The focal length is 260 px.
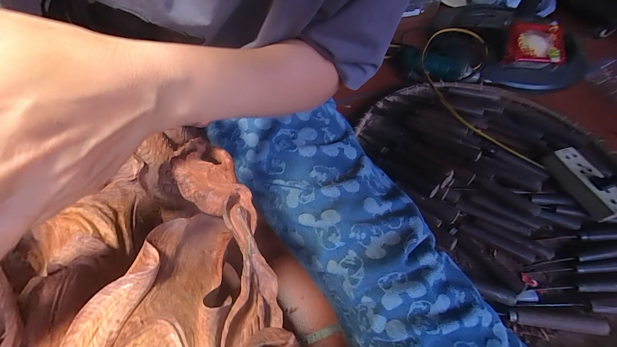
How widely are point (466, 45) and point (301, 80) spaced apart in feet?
1.90

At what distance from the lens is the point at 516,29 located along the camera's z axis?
1.910 feet

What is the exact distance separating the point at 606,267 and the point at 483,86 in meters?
0.39

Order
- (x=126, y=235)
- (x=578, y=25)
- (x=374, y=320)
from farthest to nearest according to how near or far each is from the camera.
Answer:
(x=578, y=25) > (x=374, y=320) > (x=126, y=235)

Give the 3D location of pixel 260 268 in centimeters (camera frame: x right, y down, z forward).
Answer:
(-2.7, 5.4, 14.8)

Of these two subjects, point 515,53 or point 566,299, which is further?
point 515,53

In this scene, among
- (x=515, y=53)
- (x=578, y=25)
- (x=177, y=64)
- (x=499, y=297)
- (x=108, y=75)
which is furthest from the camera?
(x=578, y=25)

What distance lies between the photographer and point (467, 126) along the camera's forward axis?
0.50 metres

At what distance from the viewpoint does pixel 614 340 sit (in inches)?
12.73

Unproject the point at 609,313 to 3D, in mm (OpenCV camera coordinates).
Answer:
(403, 187, 352)

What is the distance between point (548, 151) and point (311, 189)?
0.46 m

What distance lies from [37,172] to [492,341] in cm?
37.2

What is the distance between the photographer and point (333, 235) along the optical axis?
0.28 m

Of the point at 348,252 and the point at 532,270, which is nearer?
the point at 348,252

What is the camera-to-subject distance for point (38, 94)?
0.11 meters

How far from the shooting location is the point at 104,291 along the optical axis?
0.471ft

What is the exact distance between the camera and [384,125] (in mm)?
539

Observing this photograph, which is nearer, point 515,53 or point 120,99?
point 120,99

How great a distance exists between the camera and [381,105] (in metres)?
0.56

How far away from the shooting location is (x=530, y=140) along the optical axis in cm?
50.8

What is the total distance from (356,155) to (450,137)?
269 millimetres

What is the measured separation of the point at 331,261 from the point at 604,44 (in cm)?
86.1

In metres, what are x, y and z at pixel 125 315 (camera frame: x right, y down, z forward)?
(-0.097, 0.075, 0.139)
